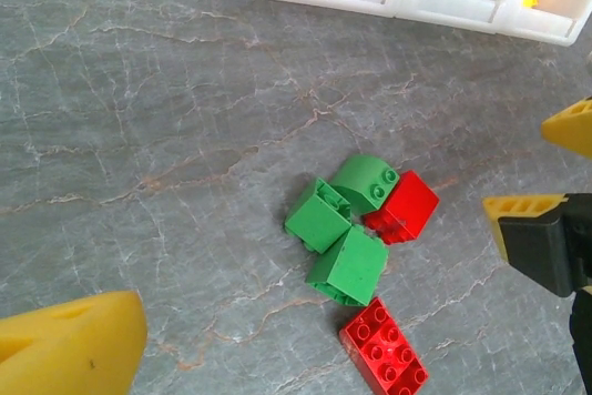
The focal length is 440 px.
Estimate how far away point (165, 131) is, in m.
0.264
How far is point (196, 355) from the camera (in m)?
0.238
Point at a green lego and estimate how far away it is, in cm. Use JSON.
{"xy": [346, 273], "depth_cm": 26.2}
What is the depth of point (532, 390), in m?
0.347
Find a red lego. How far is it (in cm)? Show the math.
Location: (380, 353)
Opposite edges: (360, 372), (406, 342)
Size in the image = √((406 - 360)² + (372 - 342)²) = 55 px
Actual size ≈ 3.5 cm
Depth = focal length · actual size / size in the image = 440 · 3.5 / 55 = 28.0 cm
